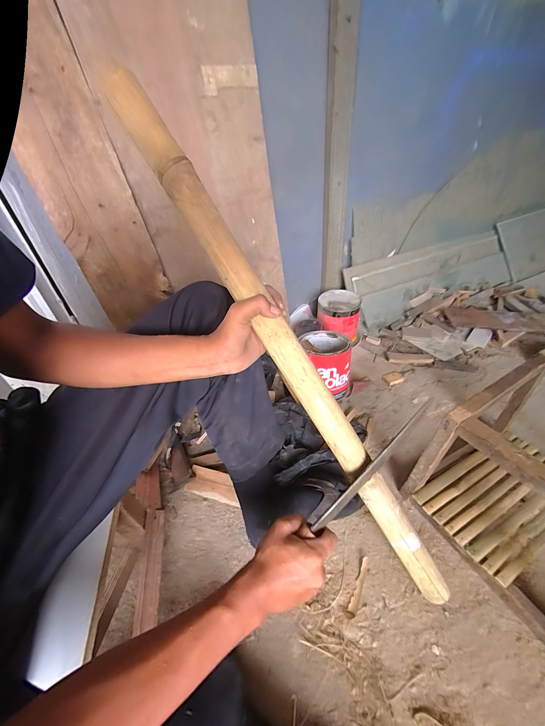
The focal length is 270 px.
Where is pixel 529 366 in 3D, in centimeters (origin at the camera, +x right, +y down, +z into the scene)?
(46.1, 0.7, 48.8)

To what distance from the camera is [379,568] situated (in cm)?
48.9

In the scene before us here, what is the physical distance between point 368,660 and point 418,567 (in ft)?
0.54

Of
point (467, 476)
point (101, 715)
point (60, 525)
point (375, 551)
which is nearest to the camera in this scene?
point (101, 715)

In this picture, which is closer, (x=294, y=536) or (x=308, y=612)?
(x=294, y=536)

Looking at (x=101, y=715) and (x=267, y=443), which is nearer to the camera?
(x=101, y=715)

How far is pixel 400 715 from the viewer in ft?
1.22

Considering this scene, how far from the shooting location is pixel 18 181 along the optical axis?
0.63 meters

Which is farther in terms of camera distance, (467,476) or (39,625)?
(467,476)

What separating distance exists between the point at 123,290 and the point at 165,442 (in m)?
0.41

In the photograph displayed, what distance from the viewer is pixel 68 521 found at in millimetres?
298

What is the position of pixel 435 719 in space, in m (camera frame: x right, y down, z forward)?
(0.216, 0.474, 0.361)

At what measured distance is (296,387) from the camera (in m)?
0.36

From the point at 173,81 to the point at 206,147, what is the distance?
0.13 m

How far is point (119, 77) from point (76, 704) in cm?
56.8

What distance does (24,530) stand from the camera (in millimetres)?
274

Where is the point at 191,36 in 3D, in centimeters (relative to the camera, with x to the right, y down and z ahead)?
(-17.6, -71.0, 59.1)

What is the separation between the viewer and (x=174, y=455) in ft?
2.27

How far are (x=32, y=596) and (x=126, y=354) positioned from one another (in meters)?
0.26

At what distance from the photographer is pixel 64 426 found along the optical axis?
13.73 inches

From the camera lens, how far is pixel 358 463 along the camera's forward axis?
14.92 inches

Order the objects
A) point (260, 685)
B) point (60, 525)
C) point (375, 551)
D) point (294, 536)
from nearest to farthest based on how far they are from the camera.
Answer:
point (60, 525), point (294, 536), point (260, 685), point (375, 551)

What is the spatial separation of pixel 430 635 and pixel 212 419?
47.8 cm
